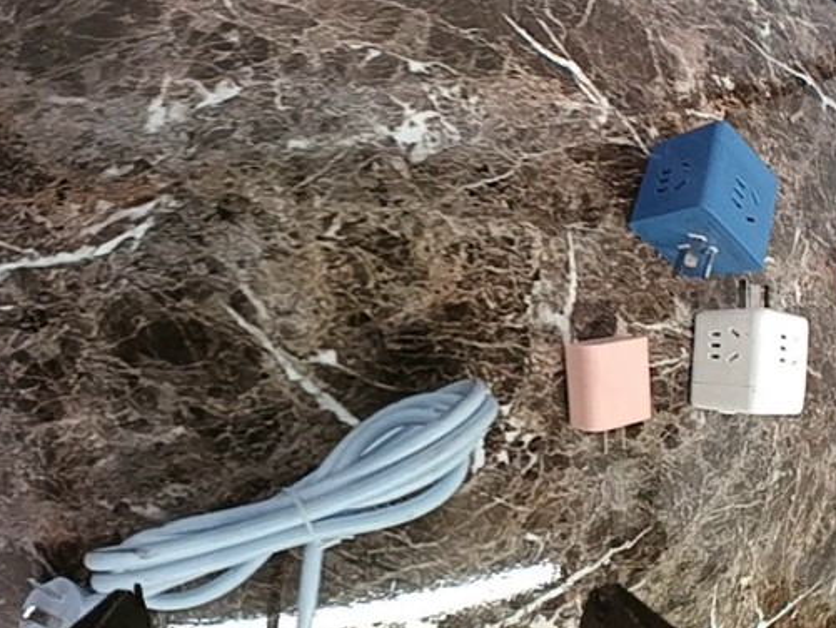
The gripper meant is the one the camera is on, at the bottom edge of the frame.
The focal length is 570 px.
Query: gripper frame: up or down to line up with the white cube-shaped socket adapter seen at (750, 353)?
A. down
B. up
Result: A
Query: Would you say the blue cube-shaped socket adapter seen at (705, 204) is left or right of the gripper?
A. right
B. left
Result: A
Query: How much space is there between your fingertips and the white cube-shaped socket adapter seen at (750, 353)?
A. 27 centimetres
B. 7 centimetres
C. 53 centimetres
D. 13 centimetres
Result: A
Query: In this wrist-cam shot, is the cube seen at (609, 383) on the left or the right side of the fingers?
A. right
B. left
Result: A
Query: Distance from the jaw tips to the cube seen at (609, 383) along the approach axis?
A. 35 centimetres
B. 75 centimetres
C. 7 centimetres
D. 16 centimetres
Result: D
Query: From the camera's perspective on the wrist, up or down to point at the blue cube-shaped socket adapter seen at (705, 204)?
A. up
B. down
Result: A
